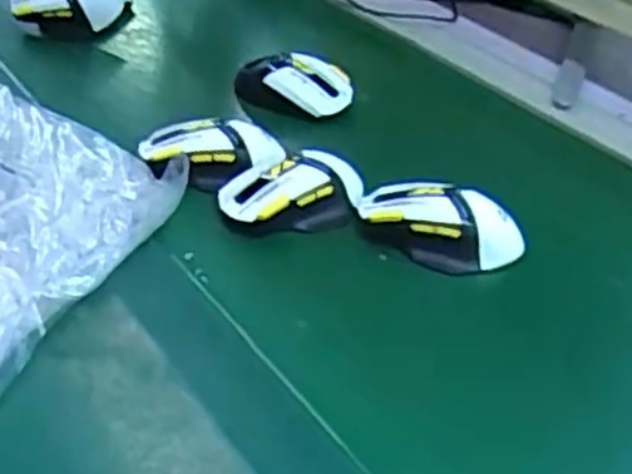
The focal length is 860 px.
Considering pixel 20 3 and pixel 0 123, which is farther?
pixel 20 3

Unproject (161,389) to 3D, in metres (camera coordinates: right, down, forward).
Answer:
(-0.096, 0.094, 0.534)

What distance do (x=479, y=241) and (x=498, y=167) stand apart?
0.30m

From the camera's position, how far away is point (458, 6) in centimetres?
105.1

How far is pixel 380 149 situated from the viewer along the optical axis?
3.615 feet

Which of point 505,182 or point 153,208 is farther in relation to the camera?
point 505,182

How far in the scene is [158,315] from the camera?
57.4 cm

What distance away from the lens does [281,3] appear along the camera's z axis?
1.18m

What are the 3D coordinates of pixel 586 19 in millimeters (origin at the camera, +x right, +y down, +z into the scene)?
(262, -211, 847)

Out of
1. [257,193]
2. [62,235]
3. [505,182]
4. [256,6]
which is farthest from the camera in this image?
[256,6]

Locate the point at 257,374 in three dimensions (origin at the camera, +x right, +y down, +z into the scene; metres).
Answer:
(-0.037, 0.086, 0.546)

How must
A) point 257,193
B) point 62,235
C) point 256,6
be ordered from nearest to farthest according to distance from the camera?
point 62,235 → point 257,193 → point 256,6

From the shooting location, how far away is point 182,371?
21.51 inches

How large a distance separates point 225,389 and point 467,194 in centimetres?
23.5

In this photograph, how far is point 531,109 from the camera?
848 millimetres

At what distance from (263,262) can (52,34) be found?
48.0 cm

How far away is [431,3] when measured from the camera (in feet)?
3.37

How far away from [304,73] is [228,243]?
23.8cm

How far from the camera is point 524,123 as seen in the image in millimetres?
861

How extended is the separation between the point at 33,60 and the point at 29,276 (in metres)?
0.52

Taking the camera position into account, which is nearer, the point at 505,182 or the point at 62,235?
the point at 62,235

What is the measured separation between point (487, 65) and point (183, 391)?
539mm

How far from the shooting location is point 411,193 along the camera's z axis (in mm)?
659
